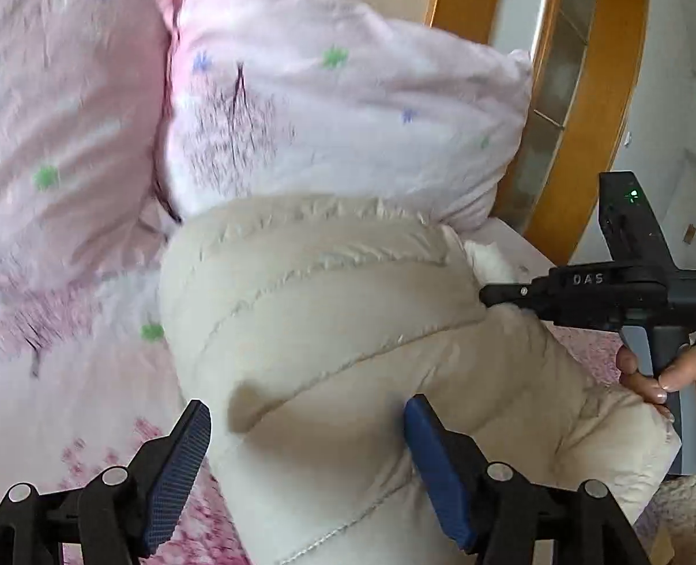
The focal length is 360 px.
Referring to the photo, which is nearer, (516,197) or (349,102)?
(349,102)

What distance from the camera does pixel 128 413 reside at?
19.4cm

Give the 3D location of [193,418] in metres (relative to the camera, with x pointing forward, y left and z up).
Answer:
(0.086, 0.042, -0.037)

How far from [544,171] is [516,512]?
1867 mm

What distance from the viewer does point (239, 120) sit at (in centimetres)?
32.0

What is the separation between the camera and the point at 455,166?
44.0 cm

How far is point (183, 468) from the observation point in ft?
0.242

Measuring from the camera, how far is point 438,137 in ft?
1.314

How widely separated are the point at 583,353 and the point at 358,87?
41.5 cm

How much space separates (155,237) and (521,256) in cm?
58.5

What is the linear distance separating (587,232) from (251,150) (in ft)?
5.562

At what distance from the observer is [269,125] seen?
1.088 ft

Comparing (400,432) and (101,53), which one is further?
(101,53)

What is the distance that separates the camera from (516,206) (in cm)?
158.4

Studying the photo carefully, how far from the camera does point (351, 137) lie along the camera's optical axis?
1.205 ft

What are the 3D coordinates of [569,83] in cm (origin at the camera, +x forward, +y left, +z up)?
(126.8, -109.4, 97.7)

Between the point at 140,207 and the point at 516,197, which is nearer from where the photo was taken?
the point at 140,207

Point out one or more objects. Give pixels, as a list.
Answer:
- cream quilted puffer jacket [328, 307]
